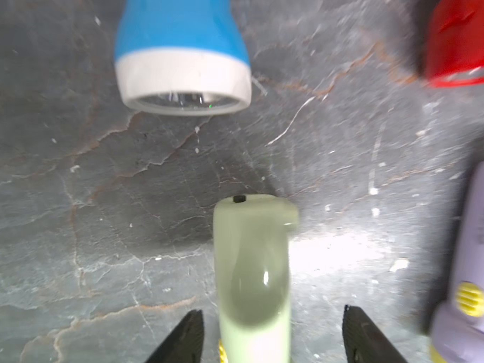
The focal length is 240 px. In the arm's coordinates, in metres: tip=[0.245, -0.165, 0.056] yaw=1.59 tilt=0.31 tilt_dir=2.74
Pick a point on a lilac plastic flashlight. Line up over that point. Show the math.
Lilac plastic flashlight: at (482, 353)
Where the gripper would land: (272, 310)
Gap right in the image ≈ 0.109 m
Gap up in the image ≈ -0.033 m
Image right, in the arm's axes = (cos(yaw), sin(yaw)) = (cos(1.59), sin(1.59)) = (-0.019, 1.000)
Image up, in the arm's axes = (-sin(yaw), cos(yaw)) = (-1.000, -0.019)
Move = gap right × image right + gap up × image up = 0.109 × (-0.019, 1.000) + (-0.033) × (-1.000, -0.019) = (0.031, 0.110) m
New position = tip + move = (0.245, -0.165) + (0.031, 0.110) = (0.276, -0.055) m
Distance to move = √(0.031² + 0.110²) = 0.114 m
Lined up before moving (within 0.02 m)? 0.114 ≥ 0.02, so no
